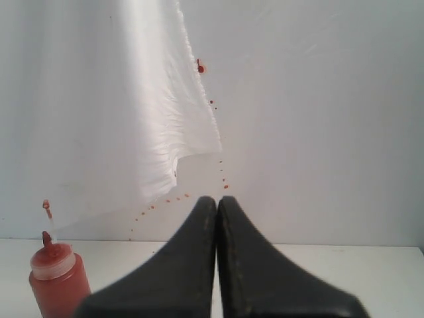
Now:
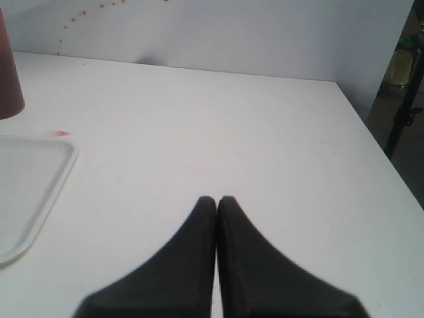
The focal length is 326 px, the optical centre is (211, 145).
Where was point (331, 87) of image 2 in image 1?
[414, 256]
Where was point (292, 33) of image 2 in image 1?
[358, 206]
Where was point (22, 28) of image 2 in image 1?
[100, 223]
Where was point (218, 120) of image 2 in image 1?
out of view
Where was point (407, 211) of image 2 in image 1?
out of view
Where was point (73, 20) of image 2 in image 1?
[143, 213]
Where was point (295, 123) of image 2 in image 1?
out of view
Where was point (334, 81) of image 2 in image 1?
[417, 247]
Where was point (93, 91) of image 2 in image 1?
hidden
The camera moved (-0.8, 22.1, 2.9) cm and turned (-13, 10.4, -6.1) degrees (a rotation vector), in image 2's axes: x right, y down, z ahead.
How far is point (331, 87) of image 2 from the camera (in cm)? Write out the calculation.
Same point in image 1: (414, 256)
Lens distortion: small
Without the rotation = (414, 256) rotated by (13, -10.4, 6.1) degrees = (324, 187)
Disparity in y = 187 - 87 = 100 px
Pixels from centre = 187 - 145 = 42 px
Depth = (focal length * move down - pixels from centre * move ahead) / disparity = (326 * 22.1 - 42 * 2.9) / 100 = (7204.6 - 121.8) / 100 = 7082.8 / 100 = 70.8 cm
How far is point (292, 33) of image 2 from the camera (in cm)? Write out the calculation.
Same point in image 1: (358, 206)
Lens distortion: small
Without the rotation = (358, 206) rotated by (13, -10.4, 6.1) degrees = (286, 141)
Disparity in y = 141 - 33 = 108 px
Pixels from centre = 141 - 145 = -4 px
Depth = (focal length * move down - pixels from centre * move ahead) / disparity = (326 * 22.1 - (-4) * 2.9) / 108 = (7204.6 - (-11.6)) / 108 = 7216.2 / 108 = 66.8 cm
